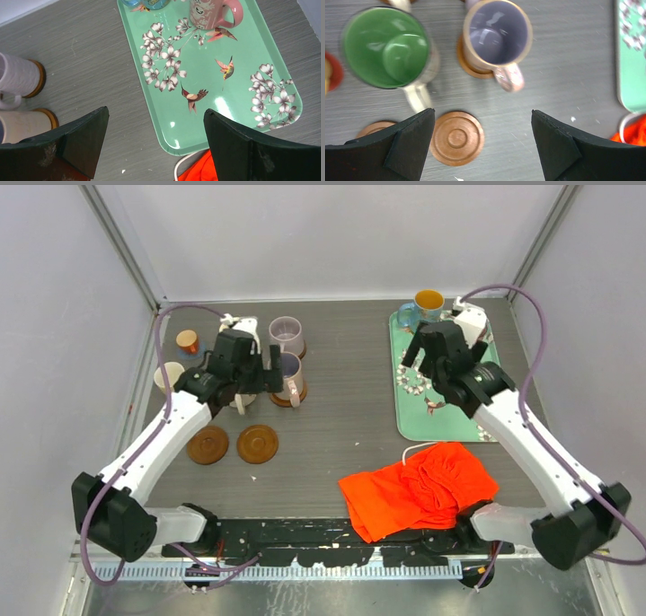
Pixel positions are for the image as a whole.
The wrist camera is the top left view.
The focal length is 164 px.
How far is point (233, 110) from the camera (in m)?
0.360
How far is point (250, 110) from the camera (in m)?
0.355
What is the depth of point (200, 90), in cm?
37.6
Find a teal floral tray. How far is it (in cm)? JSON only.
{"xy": [242, 113], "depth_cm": 35.6}
